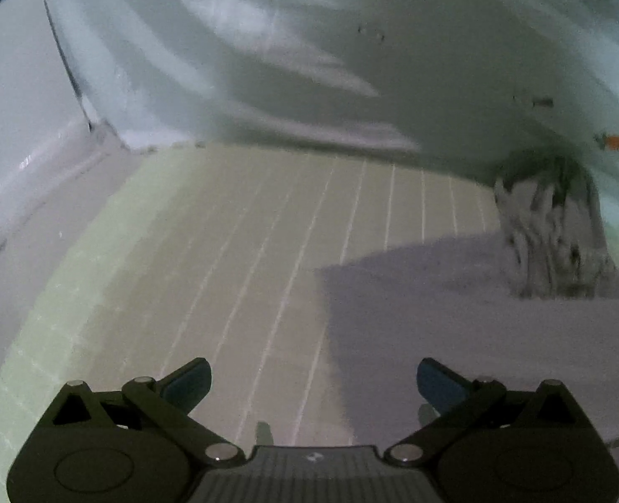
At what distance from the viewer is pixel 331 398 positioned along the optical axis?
0.664ft

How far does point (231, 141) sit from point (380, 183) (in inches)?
8.77

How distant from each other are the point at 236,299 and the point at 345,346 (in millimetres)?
100

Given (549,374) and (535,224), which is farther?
(535,224)

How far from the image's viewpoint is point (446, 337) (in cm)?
22.0

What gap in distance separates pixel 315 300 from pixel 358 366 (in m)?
0.067

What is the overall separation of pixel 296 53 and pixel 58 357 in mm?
410

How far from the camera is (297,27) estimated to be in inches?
10.97

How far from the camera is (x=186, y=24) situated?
0.289 m

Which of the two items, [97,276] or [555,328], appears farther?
[97,276]

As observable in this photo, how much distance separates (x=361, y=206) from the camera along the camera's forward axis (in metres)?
0.332

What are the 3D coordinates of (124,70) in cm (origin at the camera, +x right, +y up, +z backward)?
(-28.7, 28.9, -36.1)

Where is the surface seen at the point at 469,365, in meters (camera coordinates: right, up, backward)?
(0.121, -0.084, -0.202)

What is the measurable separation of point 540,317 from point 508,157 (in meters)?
0.226

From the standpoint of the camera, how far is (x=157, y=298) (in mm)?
260

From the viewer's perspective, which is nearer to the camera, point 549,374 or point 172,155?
point 549,374

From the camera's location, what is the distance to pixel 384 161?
15.36 inches

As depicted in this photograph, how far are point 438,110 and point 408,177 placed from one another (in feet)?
0.310

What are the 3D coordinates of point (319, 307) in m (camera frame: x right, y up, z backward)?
(0.008, -0.046, -0.252)

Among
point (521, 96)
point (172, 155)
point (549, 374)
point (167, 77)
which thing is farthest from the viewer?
point (172, 155)

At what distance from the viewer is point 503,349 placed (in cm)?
20.8

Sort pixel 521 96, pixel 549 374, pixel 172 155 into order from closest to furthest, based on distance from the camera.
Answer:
pixel 549 374 < pixel 521 96 < pixel 172 155

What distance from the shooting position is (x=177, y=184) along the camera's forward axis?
37.3cm
